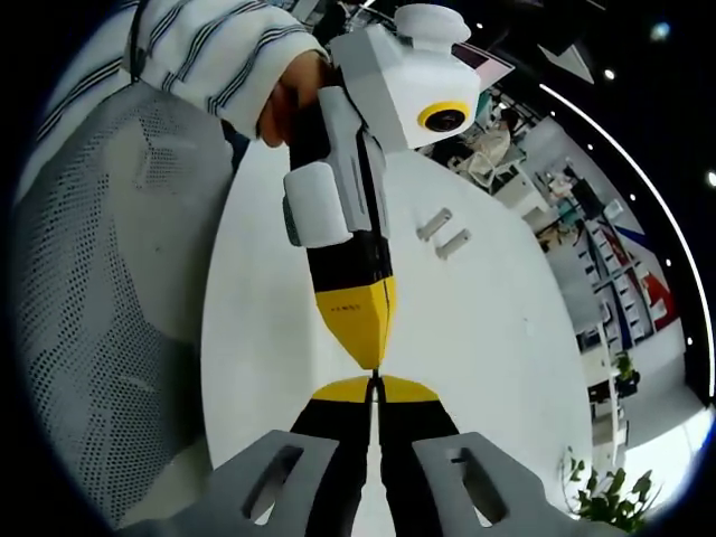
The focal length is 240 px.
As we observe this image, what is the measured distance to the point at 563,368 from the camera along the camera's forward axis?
49.1cm

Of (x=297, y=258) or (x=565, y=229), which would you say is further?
(x=565, y=229)

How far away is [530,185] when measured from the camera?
266.6cm

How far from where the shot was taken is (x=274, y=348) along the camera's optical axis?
0.608ft

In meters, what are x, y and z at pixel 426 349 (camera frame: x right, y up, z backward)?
(0.068, -0.092, -0.270)

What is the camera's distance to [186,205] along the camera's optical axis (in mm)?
172

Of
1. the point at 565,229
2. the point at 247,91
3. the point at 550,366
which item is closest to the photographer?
the point at 247,91

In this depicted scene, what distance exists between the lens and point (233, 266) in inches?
7.85

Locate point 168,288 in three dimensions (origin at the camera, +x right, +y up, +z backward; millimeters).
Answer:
(-178, -13, -152)

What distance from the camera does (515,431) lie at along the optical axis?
0.908 ft

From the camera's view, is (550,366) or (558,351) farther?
(558,351)

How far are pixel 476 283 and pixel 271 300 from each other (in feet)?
1.135

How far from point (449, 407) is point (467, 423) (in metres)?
0.042

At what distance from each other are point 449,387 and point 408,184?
38.0cm

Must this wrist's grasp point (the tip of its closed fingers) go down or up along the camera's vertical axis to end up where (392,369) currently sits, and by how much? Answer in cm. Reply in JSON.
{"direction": "down", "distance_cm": 4.0}

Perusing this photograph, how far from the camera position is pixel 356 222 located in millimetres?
86

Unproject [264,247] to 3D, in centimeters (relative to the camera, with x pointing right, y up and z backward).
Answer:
(-10.9, 2.6, -22.7)

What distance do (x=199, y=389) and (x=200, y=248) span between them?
13.6 centimetres

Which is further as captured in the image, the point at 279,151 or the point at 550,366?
the point at 550,366

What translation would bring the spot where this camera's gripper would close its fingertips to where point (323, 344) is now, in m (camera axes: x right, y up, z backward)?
(-0.047, -0.004, -0.086)

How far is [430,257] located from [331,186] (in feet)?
1.000

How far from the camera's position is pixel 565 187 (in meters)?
3.106

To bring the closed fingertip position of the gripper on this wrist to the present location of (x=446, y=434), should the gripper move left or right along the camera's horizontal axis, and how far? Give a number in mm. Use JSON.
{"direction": "right", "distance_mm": 20}

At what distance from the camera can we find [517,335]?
15.94 inches

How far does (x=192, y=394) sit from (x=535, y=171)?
5.858 metres

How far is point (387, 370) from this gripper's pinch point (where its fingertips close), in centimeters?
11.3

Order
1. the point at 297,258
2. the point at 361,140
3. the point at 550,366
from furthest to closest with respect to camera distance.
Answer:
the point at 550,366 → the point at 297,258 → the point at 361,140
